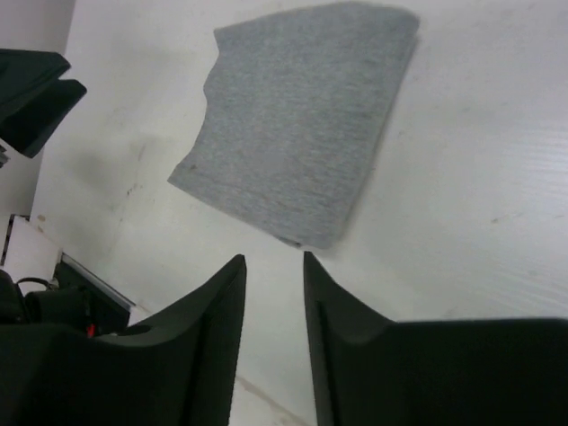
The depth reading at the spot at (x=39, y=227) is 56.4 centimeters.
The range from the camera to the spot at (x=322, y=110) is 23.0 centimeters.
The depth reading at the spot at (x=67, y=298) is 40.7 centimeters.
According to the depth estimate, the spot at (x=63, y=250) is 50.8 centimeters from the camera.
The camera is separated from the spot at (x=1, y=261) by 62.6 centimeters.
